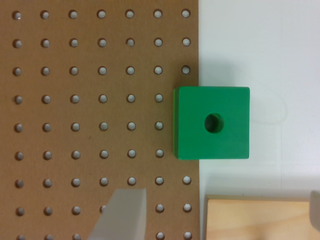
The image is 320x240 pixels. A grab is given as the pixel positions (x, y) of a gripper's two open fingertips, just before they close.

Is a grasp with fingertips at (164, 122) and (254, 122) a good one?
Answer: Yes

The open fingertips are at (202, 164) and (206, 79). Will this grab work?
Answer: Yes

